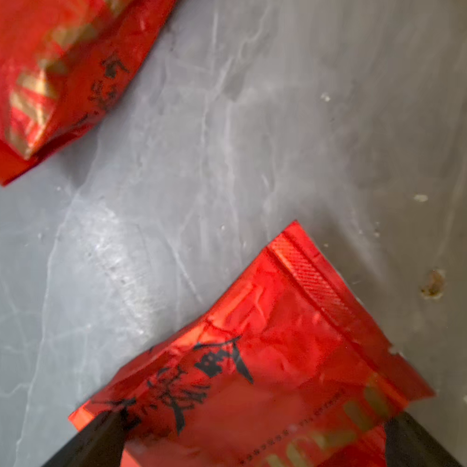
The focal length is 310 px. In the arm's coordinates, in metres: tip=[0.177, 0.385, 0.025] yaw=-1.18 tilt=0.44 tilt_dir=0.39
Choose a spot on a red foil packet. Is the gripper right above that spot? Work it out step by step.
Red foil packet: pixel (277, 378)
Going straight down, the gripper lands at: (250, 428)
Offset right in the image ≈ 0.008 m
Offset up in the image ≈ 0.017 m
Image right, in the arm's axes = (cos(yaw), sin(yaw)) = (cos(-1.18), sin(-1.18)) = (0.381, -0.925)
Image up, in the arm's axes = (-sin(yaw), cos(yaw)) = (0.925, 0.381)
Move = offset right × image right + offset up × image up = 0.008 × (0.381, -0.925) + 0.017 × (0.925, 0.381) = (0.019, -0.001) m
New position = tip + move = (0.177, 0.385) + (0.019, -0.001) = (0.196, 0.384) m
Length of the move = √(0.019² + (-0.001)²) = 0.019 m
Lined up (within 0.02 m)? 0.019 < 0.02, so yes
